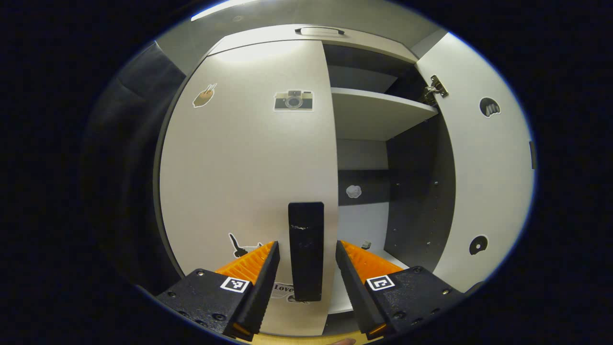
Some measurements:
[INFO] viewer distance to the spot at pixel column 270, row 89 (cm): 16
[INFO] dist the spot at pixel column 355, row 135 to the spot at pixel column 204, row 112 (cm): 38
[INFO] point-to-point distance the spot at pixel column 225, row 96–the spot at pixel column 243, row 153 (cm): 10
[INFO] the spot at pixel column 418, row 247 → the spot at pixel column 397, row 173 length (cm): 25
